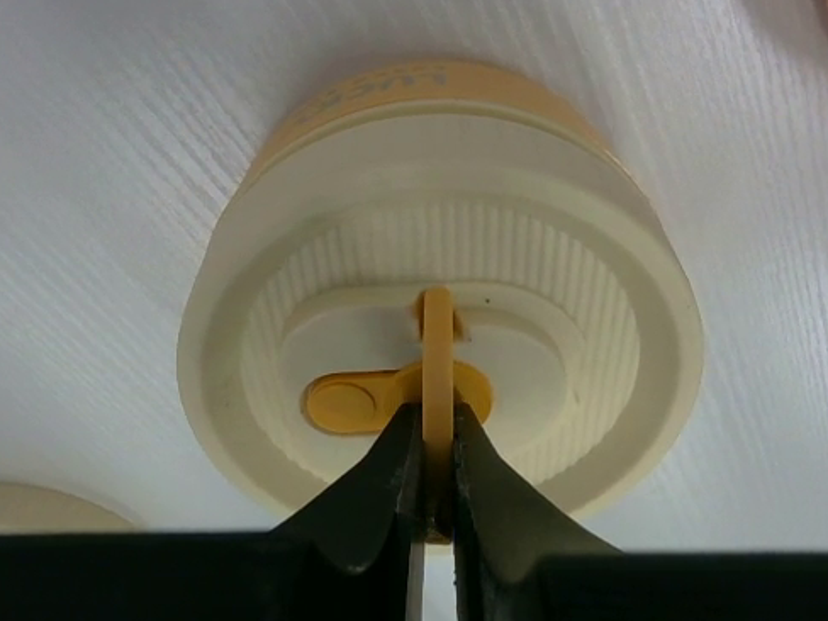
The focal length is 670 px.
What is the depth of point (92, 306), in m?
0.206
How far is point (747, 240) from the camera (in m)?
0.196
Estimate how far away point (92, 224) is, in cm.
18.9
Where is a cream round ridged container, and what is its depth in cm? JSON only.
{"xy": [419, 175], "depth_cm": 11.8}
